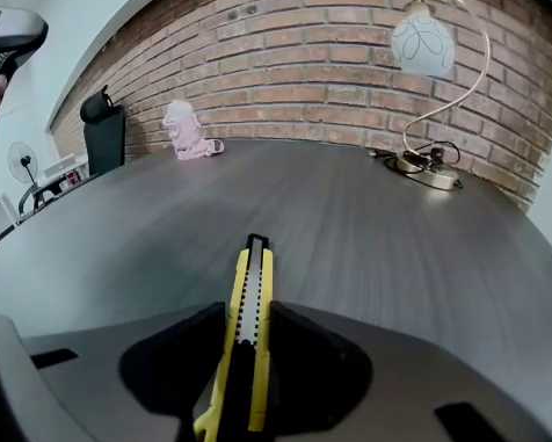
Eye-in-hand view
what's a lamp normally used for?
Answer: it's used to light up a space.
How far do you reckon the surface at (358, 157) is from the yellow utility knife located at (245, 337)?
Answer: ~44.8 centimeters
Tell which is farther away: the surface at (329, 266) or the surface at (321, 240).
Answer: the surface at (321, 240)
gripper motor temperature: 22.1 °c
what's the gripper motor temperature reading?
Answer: 22.1 °c
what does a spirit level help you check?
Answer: it helps you check whether a surface is perfectly horizontal or vertical.
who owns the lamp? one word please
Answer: unknown
What distance separates the yellow utility knife located at (245, 337) from the camera?
Answer: ~9.9 centimeters
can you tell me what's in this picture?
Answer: a gripper holds a long yellow and black tool over a dark table, with a lamp and a pink object near a brick wall.
